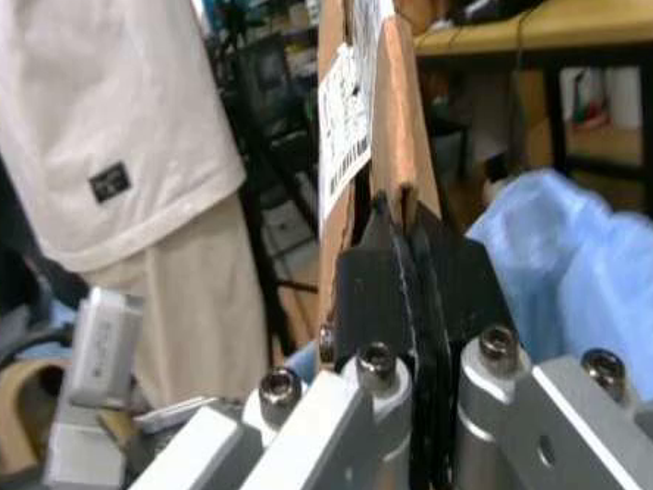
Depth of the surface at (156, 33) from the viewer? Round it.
64 centimetres

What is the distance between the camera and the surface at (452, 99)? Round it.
186 centimetres

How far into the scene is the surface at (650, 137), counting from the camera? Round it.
97 centimetres

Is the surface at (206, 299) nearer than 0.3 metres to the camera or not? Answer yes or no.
no

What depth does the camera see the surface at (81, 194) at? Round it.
66 centimetres

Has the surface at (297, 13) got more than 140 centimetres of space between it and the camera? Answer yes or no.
yes

